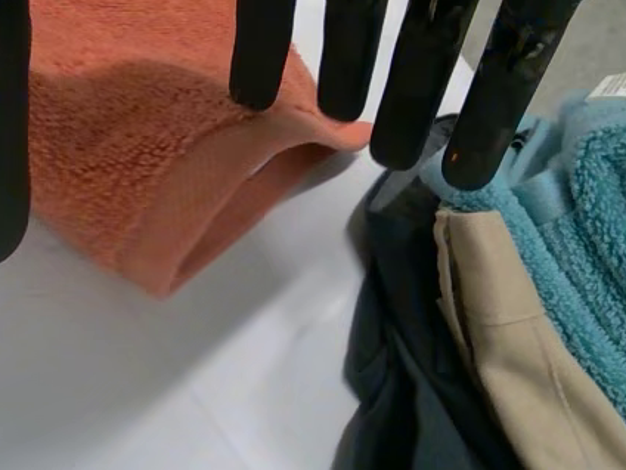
How far back from the lens is the spot at pixel x=235, y=287? Answer in centimeters. Roughly is fine. Number only.
Answer:
20
Distance from camera to the spot at pixel x=611, y=185 minus distance to the spot at pixel x=80, y=362: what is it? Answer in centimeters. Roughly is fine. Number only.
Answer:
5
How far apart, point to point, are the spot at pixel x=64, y=281 and the spot at pixel x=611, y=185? Answer in centimeters. Roughly is fine. Number only.
Answer:
17
closer to camera: the spot at pixel x=393, y=285 or the spot at pixel x=569, y=243?
Answer:
spot at pixel x=569, y=243
Which object lies further away from the lens, the spot at pixel x=64, y=281 or the spot at pixel x=2, y=382?
Answer:
spot at pixel x=64, y=281
